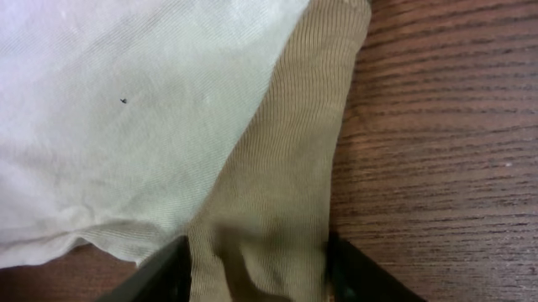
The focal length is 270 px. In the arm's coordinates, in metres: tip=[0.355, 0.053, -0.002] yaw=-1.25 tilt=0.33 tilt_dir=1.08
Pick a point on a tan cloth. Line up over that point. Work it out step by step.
Tan cloth: at (258, 231)
Where the gripper would land: (268, 244)
Error right in the image ~ -0.004 m
Error up in the image ~ 0.004 m
Image right, in the arm's axes = (cos(yaw), sin(yaw)) = (cos(-1.25), sin(-1.25)) = (0.315, -0.949)
Image up, in the arm's axes = (-sin(yaw), cos(yaw)) = (0.949, 0.315)
Move = error right * image right + error up * image up = -0.004 * (0.315, -0.949) + 0.004 * (0.949, 0.315) = (0.003, 0.005) m
New position = tip + move = (0.355, 0.053) + (0.003, 0.005) = (0.358, 0.058) m
Length of the move = sqrt(0.003**2 + 0.005**2) = 0.006 m
Lined up before moving (within 0.02 m)? 0.006 < 0.02, so yes
